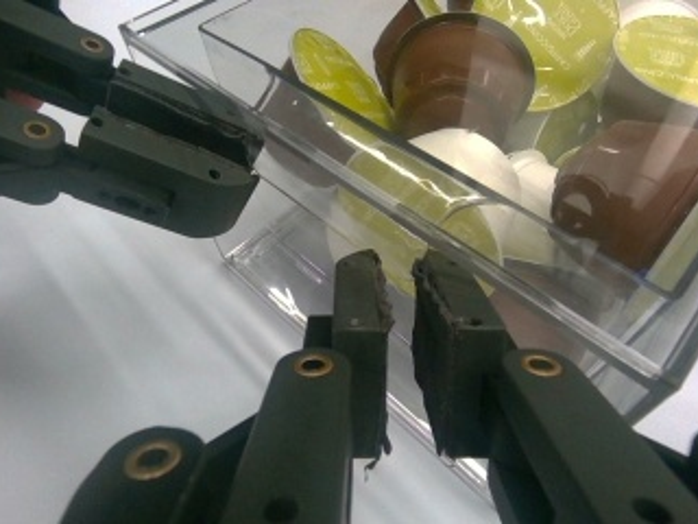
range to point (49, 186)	10.9cm
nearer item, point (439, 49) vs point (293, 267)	point (439, 49)
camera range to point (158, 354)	19.7cm
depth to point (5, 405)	18.8cm
